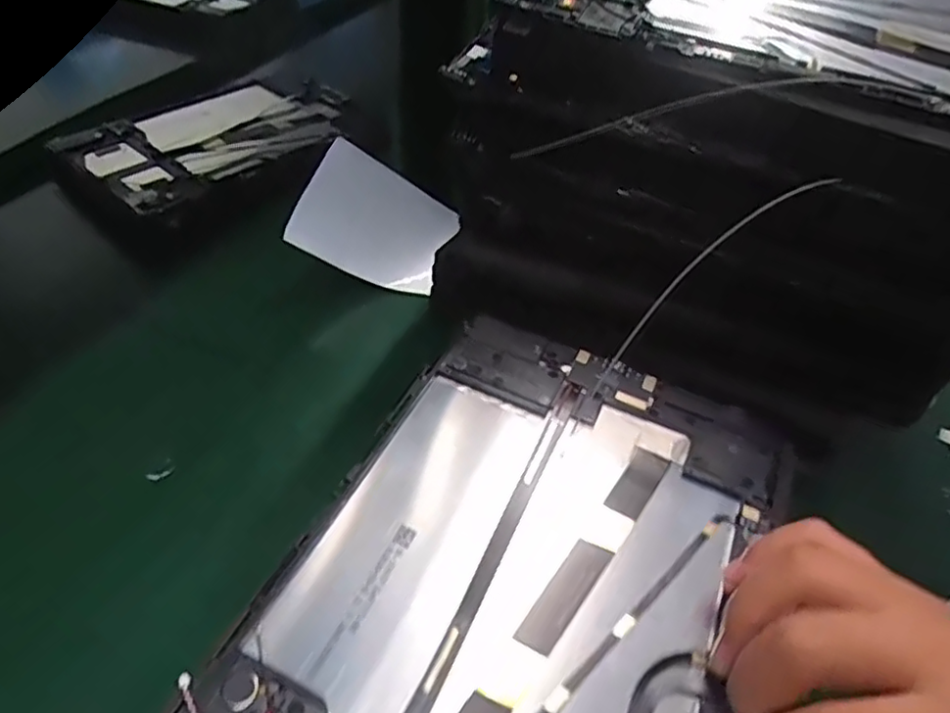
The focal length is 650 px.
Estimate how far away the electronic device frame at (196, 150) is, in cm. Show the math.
Endpoints: (77, 173), (346, 99)
Actual size ≈ 23.6 cm
Size in pixels = √((346 - 77)² + (173 - 99)²) = 279 px
Distance from the camera = focal length · actual size / size in pixels = 650 · 23.6 / 279 = 55.0 cm
